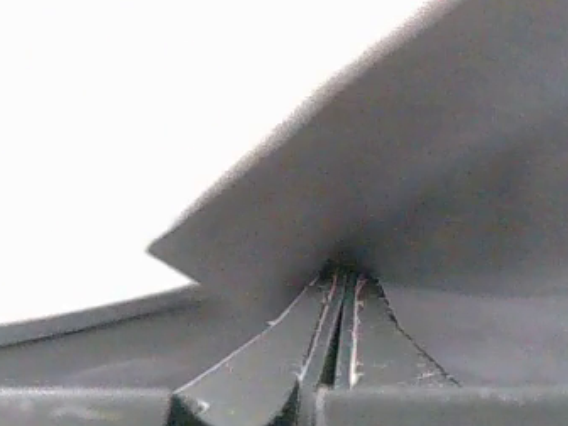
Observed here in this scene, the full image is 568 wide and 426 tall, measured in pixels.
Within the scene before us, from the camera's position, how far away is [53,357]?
19.4 centimetres

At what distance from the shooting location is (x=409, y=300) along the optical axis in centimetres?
17.4

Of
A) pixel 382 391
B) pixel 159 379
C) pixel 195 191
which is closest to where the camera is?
pixel 382 391

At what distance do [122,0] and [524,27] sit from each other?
0.072 meters

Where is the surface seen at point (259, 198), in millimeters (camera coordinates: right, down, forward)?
(-5, -3, 148)

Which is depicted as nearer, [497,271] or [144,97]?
[144,97]

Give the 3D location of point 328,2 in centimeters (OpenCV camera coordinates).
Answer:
(0.8, -3.8, 12.1)

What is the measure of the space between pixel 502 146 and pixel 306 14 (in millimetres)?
48

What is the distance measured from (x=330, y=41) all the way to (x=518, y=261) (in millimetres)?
77

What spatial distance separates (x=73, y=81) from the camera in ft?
0.442

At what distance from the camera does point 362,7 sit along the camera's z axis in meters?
0.121

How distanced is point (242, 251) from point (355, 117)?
0.149 feet

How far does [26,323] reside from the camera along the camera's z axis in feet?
0.619

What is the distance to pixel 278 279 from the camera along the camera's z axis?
16.2 centimetres

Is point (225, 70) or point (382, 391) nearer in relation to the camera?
point (382, 391)

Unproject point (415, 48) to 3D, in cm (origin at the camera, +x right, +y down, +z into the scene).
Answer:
(2.4, -3.0, 12.0)

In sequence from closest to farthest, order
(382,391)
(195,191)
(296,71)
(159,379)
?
(382,391) < (296,71) < (195,191) < (159,379)

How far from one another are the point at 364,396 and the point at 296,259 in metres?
0.123

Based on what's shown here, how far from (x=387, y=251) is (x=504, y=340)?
2.13 inches

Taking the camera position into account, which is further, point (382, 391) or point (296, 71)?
point (296, 71)

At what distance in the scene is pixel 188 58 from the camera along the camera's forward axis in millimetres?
130

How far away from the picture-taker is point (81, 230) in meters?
0.164

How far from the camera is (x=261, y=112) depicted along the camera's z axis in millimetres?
139
